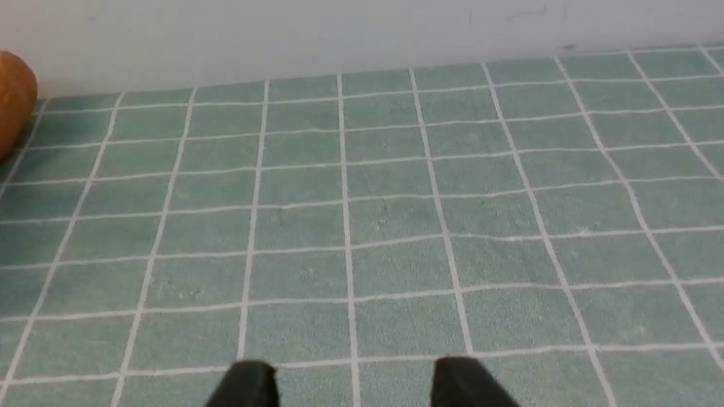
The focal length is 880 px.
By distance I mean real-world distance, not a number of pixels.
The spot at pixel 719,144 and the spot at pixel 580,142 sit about 7.0 centimetres from each other.
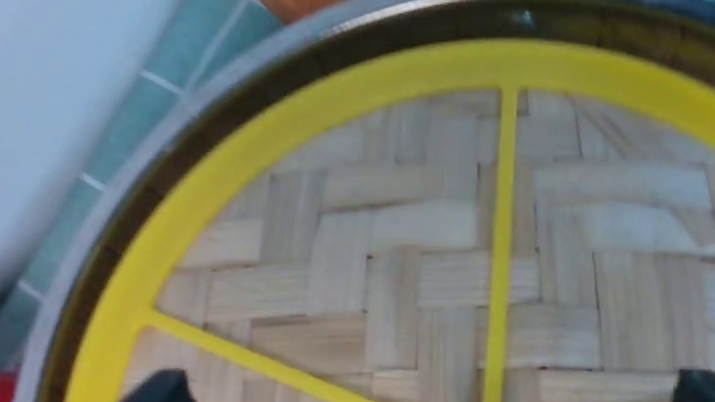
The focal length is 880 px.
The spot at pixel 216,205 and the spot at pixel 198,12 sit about 12.8 centimetres from each other.
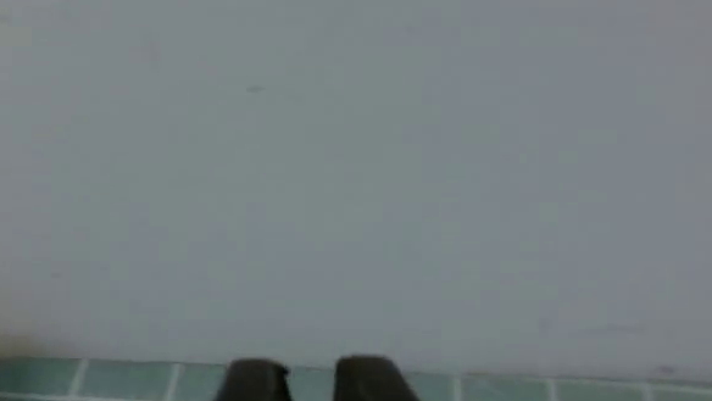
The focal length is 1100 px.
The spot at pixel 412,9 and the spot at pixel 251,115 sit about 8.2 centimetres from each other.
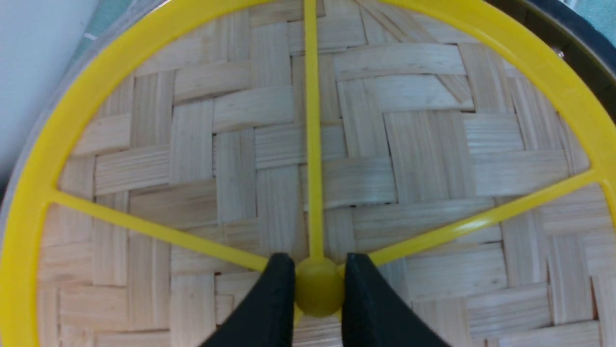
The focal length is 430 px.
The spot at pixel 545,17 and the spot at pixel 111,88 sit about 15.9 centimetres from each other.
